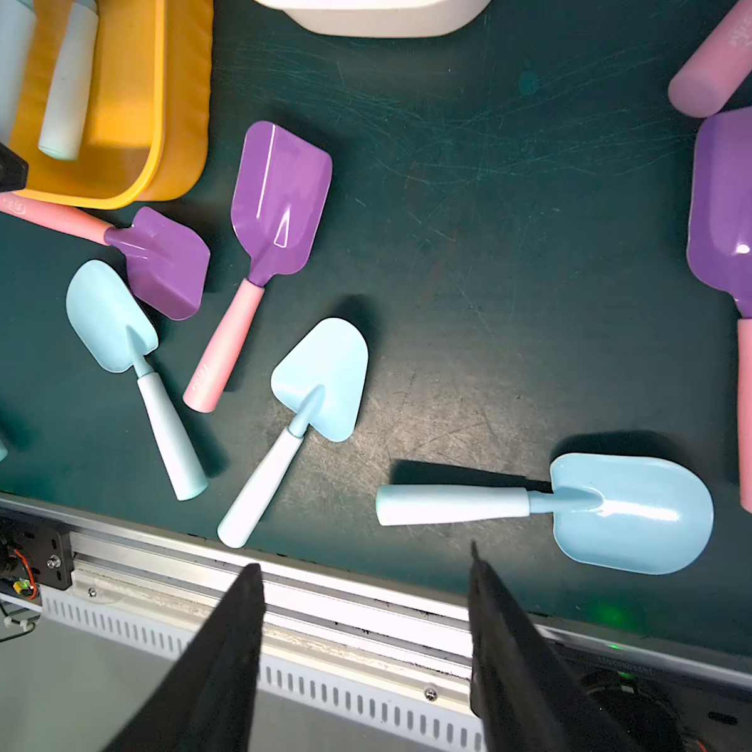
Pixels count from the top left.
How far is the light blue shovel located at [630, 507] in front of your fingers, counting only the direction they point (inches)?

Close to 5 inches.

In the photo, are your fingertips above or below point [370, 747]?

The fingertips appear above point [370, 747] in the photo.

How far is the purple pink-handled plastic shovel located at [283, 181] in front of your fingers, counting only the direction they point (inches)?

Close to 10 inches.

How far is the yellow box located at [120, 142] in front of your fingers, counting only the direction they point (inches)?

Close to 12 inches.

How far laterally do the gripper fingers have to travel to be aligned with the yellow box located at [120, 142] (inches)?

It comes to 7 inches left.

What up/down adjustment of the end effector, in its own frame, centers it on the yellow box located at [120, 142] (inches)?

The TCP, moving up or down in the end effector's frame to center on the yellow box located at [120, 142], needs to go 3 inches up.

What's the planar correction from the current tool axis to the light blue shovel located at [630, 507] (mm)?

Move the gripper 169 millimeters right and 109 millimeters down.

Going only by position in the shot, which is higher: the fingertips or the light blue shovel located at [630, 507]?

In the shot, the light blue shovel located at [630, 507] appears higher than the fingertips.

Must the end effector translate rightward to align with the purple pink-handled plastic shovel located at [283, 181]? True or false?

False.

